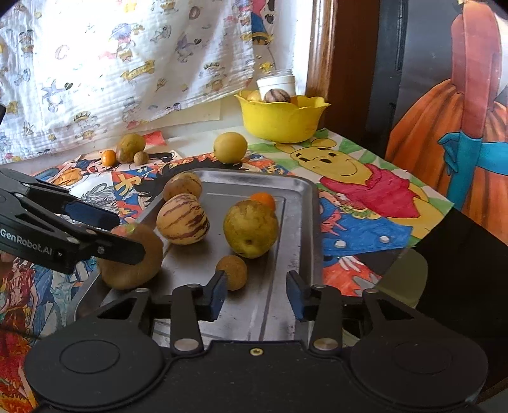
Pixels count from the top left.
- Using depth, how far is the small round fruit at x=233, y=266 from the tray at x=256, y=311? In centimetres, please. Digits only.
= 4.1
- Measure the width of the larger fruit at x=251, y=225 from the image. In centimetres, please. Digits only.
= 4.8
- Estimate the distance between the camera and the small round fruit at x=233, y=266. In centimetres, please. Digits only.
= 18.9
- Find the depth of the larger fruit at x=251, y=225. In centimetres, please. Digits only.
= 19.7
